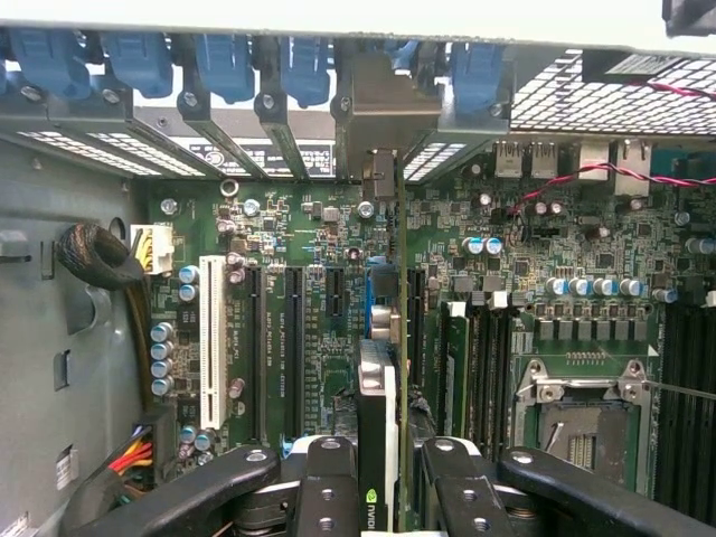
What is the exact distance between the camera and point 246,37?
0.342ft

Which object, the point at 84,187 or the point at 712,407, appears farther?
the point at 712,407

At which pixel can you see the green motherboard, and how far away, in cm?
[302,223], 22.7 cm

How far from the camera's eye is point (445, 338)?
0.746 feet

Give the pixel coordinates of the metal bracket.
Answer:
(386, 113)

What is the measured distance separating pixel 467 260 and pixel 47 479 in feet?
0.667

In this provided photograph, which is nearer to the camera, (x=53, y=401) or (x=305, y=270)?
(x=53, y=401)

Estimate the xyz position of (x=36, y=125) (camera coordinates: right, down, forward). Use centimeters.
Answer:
(-8.8, -4.1, 12.0)

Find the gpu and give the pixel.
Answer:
(378, 386)

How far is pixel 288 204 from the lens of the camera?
0.226m

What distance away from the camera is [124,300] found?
0.213 metres

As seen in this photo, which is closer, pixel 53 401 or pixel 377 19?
pixel 377 19

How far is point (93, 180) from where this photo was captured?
0.185 m

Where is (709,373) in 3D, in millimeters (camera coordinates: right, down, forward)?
(194, 55, 239)

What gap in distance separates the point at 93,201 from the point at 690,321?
0.303 m

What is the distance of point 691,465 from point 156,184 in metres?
0.327

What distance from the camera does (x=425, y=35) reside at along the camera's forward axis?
0.077 m

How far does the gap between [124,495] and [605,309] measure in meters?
0.251

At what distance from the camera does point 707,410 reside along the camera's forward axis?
0.791 feet

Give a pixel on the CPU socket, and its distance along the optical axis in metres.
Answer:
(582, 415), 0.238 metres

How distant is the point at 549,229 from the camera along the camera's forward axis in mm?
220
